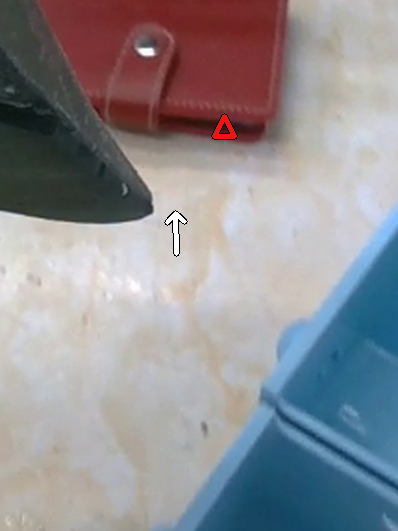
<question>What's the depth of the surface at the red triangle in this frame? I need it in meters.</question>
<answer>approximately 0.319 m</answer>
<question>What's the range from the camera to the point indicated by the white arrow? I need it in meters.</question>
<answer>approximately 0.311 m</answer>
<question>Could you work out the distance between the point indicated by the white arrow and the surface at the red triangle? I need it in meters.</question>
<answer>approximately 0.039 m</answer>
